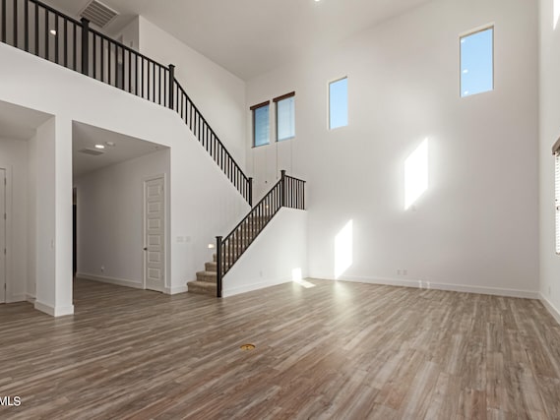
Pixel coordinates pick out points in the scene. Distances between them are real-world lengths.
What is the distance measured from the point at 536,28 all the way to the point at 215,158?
6829 mm

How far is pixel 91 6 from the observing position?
22.0 ft

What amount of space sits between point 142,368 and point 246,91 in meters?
9.10

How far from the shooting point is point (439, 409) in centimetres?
222

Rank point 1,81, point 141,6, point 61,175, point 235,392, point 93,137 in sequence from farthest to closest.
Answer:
1. point 141,6
2. point 93,137
3. point 61,175
4. point 1,81
5. point 235,392

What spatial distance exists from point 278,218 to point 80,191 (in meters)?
5.63

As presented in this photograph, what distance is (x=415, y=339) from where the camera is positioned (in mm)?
3645

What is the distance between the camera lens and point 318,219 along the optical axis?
8.35 m

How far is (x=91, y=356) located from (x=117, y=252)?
4839 mm

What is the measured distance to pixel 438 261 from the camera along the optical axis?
6.65 metres

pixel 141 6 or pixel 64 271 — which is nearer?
pixel 64 271

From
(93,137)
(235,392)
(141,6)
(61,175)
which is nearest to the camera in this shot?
(235,392)

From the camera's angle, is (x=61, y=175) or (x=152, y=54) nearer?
(x=61, y=175)

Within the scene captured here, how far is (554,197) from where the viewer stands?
4638 millimetres

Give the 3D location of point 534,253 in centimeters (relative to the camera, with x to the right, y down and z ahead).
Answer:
(453, 77, 582)

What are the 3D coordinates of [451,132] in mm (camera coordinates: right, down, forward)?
(3502, -1597, 6627)

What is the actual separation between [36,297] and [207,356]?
3724mm

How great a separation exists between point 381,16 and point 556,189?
5307 millimetres

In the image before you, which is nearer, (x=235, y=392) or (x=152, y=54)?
(x=235, y=392)

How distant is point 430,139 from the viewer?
6860 millimetres

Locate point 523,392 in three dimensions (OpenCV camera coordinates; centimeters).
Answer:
(184, 139, 248)

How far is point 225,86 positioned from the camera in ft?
31.3

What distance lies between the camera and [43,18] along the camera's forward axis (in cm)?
748
